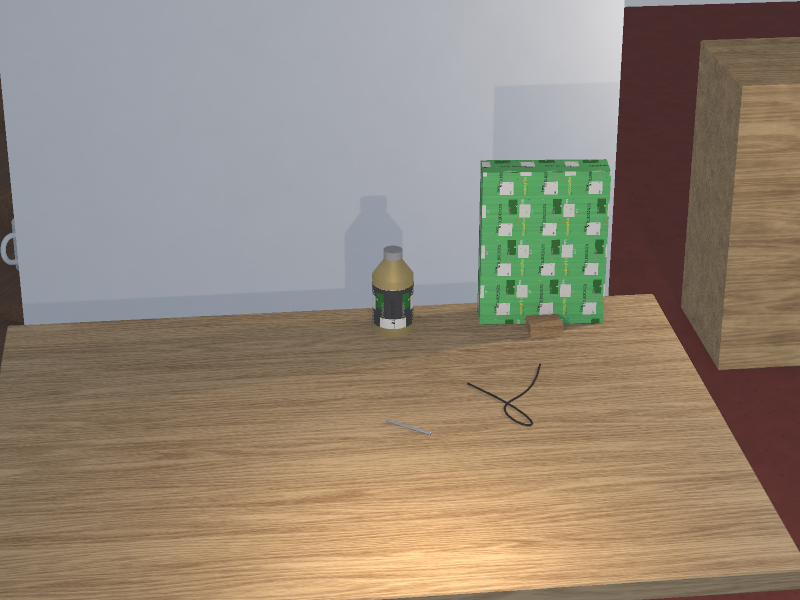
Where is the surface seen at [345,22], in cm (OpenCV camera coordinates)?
(-9.3, -47.2, 311.9)

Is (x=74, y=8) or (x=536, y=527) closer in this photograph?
(x=536, y=527)

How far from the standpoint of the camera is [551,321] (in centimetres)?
287.8

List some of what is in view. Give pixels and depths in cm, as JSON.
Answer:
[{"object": "bottle", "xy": [392, 295], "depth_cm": 284.2}]

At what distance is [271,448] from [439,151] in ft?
2.834

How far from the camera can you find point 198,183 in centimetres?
321.2

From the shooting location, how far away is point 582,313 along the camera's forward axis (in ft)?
9.552

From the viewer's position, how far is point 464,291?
336.4cm

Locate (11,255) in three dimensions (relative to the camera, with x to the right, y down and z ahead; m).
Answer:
(-0.752, -0.086, 3.547)

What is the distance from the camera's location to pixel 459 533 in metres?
2.363

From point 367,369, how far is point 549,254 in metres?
0.346

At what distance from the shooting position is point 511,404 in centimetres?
267.0

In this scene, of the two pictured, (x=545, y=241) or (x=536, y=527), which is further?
(x=545, y=241)

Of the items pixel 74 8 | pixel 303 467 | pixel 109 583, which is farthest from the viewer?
pixel 74 8

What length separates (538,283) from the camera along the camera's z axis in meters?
2.887

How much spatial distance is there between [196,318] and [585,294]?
0.621 meters

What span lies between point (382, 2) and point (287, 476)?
0.978 metres

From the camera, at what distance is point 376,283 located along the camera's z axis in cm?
284.7
